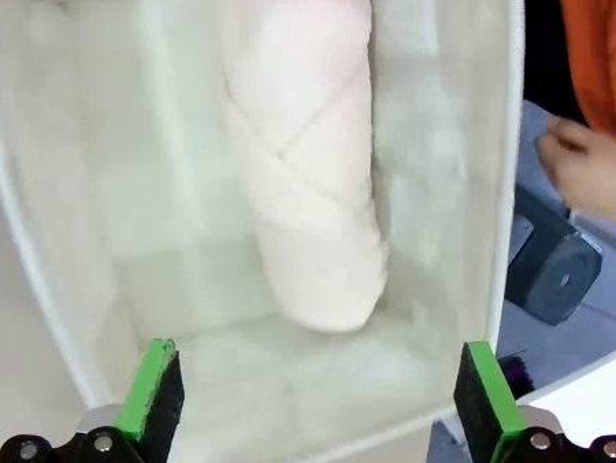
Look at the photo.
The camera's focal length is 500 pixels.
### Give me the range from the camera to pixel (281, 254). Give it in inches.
Estimated at 10.7in.

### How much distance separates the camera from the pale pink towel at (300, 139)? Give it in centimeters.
Roughly 23.6cm.

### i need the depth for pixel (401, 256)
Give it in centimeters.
Close to 31.9cm.

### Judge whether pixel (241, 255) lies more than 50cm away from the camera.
no

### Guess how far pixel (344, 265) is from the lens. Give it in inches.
Maybe 10.7in.

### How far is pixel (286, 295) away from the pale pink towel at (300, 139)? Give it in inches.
~3.9in

